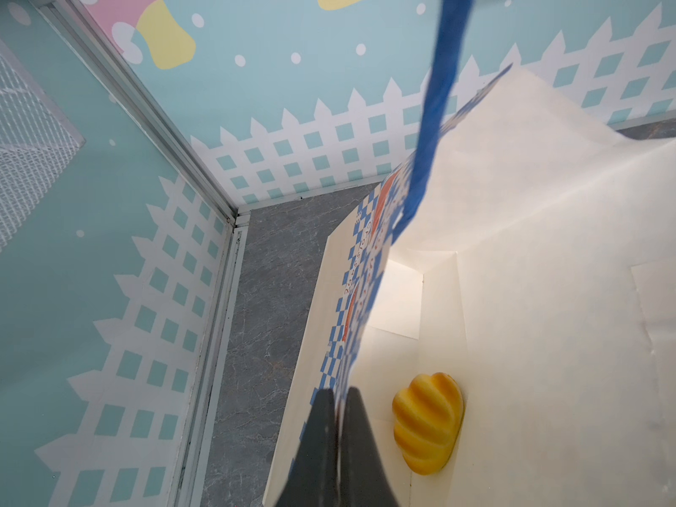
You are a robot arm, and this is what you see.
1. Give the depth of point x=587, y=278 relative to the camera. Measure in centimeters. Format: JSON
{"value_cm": 21.3}
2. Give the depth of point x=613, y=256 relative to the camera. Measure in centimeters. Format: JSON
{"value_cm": 19.7}
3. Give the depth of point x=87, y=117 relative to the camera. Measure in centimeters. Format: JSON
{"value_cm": 36.4}
